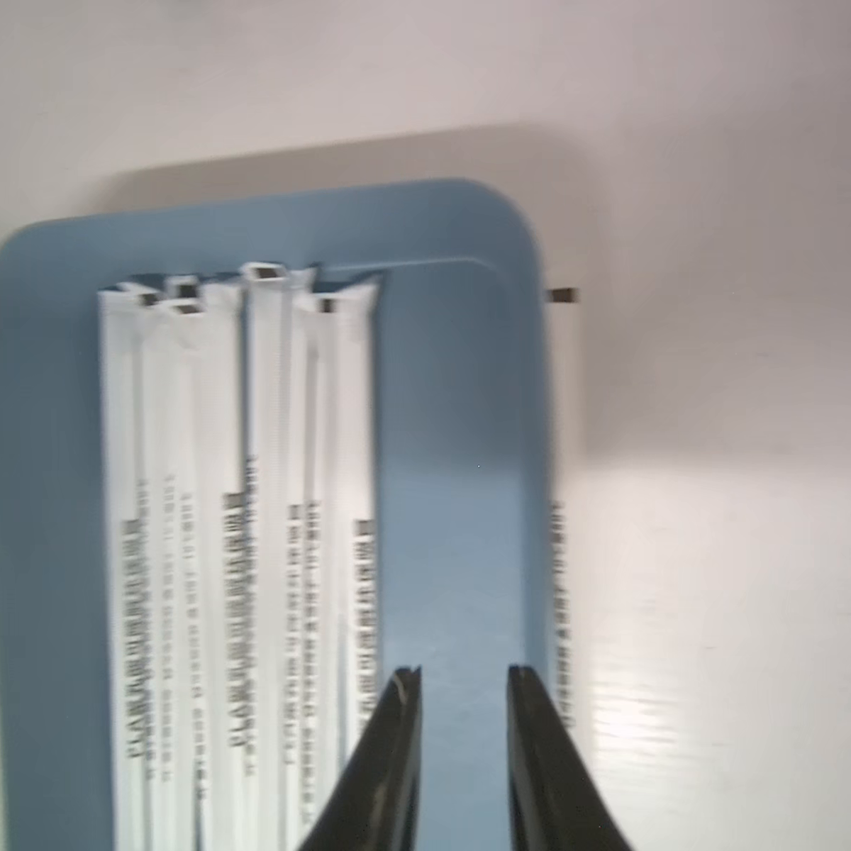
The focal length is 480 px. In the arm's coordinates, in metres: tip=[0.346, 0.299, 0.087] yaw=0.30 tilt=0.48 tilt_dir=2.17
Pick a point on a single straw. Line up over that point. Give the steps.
Single straw: pixel (562, 589)
Going straight down, the gripper lands at: (483, 576)
Gap right in the image: about 0.026 m
Gap up in the image: about -0.003 m
Image right, in the arm's axes = (cos(yaw), sin(yaw)) = (cos(0.30), sin(0.30)) = (0.955, 0.296)
Image up, in the arm's axes = (-sin(yaw), cos(yaw)) = (-0.296, 0.955)
Move = gap right * image right + gap up * image up = 0.026 * (0.955, 0.296) + (-0.003) * (-0.296, 0.955) = (0.026, 0.005) m
Target = tip + move = (0.346, 0.299) + (0.026, 0.005) = (0.372, 0.304) m
Length of the move = sqrt(0.026^2 + 0.005^2) = 0.026 m
Lined up before the move (within 0.02 m)? 0.026 >= 0.02, so no
